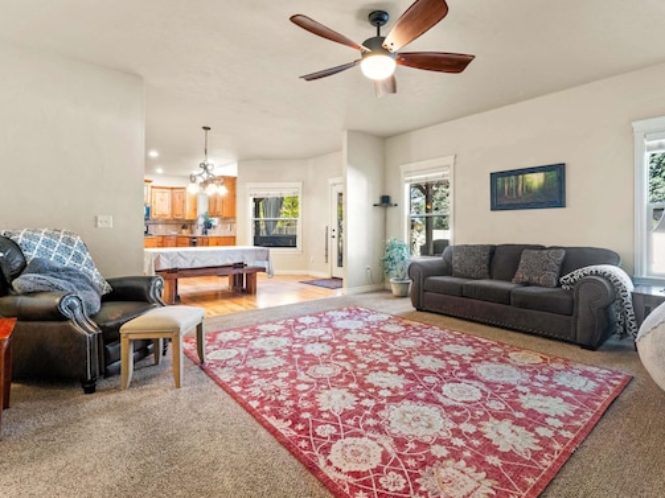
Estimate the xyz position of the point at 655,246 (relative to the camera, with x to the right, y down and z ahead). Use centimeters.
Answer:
(305, -3, 320)

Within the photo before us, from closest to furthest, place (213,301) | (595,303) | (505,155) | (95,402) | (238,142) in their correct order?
(95,402) < (595,303) < (505,155) < (213,301) < (238,142)

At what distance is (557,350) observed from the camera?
3073 millimetres

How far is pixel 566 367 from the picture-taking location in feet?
8.75

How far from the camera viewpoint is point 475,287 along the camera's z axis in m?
3.97

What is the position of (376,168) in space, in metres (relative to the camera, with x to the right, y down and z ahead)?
(0.80, -1.44, 6.34)

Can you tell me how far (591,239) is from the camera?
12.6 feet

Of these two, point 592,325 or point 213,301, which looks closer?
point 592,325

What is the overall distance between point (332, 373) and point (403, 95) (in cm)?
333

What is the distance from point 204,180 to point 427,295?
14.1 feet

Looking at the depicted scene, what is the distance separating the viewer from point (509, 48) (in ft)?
10.0

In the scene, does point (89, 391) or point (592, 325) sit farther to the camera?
point (592, 325)

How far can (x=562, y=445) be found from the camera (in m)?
1.72

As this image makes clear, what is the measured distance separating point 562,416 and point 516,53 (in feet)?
9.85

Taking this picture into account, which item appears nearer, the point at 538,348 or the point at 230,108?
the point at 538,348

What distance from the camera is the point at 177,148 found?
7.31 meters

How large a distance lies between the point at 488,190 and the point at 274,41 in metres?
3.33

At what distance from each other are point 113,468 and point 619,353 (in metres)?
3.67

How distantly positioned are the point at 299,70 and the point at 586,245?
12.0 feet

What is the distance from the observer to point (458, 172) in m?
5.21

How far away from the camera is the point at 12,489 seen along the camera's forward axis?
5.22 ft

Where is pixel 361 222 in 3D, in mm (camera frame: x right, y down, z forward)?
(520, -462, 6163)

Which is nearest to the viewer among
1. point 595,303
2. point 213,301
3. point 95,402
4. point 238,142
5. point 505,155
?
point 95,402
